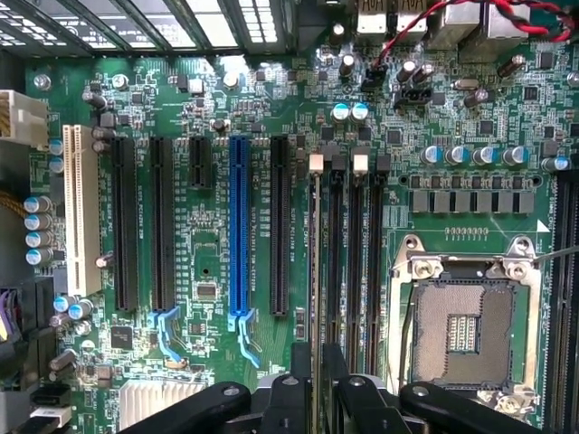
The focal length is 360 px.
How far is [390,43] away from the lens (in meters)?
0.146

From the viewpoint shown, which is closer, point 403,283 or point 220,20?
point 220,20

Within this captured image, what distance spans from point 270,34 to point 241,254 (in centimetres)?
10.4

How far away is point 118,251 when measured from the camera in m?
0.184

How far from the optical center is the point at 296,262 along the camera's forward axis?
0.187m

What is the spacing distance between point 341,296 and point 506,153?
4.31 inches

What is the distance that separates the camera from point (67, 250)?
0.177m

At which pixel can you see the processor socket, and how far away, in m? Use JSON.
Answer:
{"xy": [466, 330], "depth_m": 0.184}

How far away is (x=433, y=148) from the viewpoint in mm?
172

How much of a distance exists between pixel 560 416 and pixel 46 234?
28.8cm

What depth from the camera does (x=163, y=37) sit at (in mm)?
167

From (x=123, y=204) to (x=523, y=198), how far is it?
20.0 centimetres

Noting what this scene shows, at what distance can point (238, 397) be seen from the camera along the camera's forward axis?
10.1cm

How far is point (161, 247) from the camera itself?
0.594 ft

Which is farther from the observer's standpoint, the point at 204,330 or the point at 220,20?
the point at 204,330

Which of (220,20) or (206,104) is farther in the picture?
(206,104)

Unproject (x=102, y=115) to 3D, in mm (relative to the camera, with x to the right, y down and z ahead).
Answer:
(-97, -55, 184)

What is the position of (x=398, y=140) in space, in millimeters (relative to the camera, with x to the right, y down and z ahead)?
(56, -41, 180)
